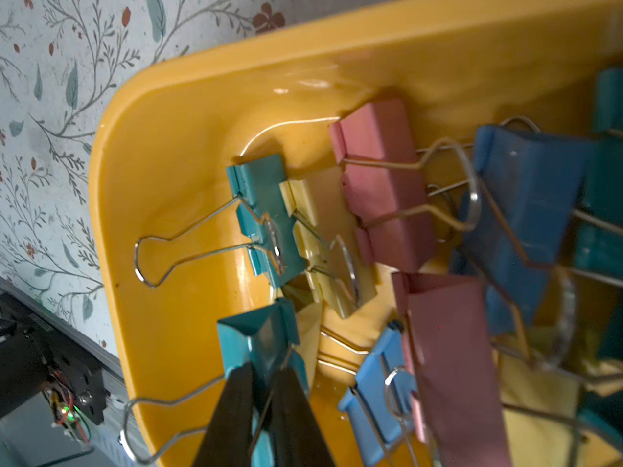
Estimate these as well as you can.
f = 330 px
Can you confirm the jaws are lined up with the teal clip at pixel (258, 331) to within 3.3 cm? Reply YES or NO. YES
